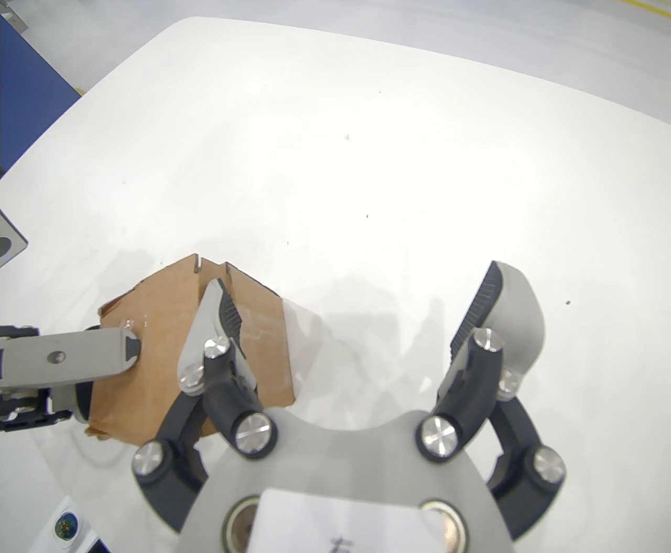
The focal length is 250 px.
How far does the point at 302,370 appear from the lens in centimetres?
18.8

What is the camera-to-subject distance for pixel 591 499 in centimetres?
13.7

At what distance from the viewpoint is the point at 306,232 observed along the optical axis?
0.235 m

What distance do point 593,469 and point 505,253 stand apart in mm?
155

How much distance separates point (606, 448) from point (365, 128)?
33.4 cm

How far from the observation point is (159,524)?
15.7cm

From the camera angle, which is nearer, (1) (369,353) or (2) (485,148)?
(1) (369,353)

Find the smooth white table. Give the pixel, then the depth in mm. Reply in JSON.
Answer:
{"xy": [367, 131], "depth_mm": 276}

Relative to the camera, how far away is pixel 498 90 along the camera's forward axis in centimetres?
27.8

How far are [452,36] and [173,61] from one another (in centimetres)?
172.1

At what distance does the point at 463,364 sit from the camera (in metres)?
0.077

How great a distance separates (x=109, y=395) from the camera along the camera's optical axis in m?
0.115

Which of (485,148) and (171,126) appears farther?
(171,126)

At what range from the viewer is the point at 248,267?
228 millimetres

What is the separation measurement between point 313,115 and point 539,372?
13.09 inches

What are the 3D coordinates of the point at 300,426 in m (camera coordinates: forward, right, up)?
(0.059, -0.010, -0.039)

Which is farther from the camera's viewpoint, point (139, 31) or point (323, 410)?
point (139, 31)

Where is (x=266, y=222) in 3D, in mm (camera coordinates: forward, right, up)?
(245, -75, 42)
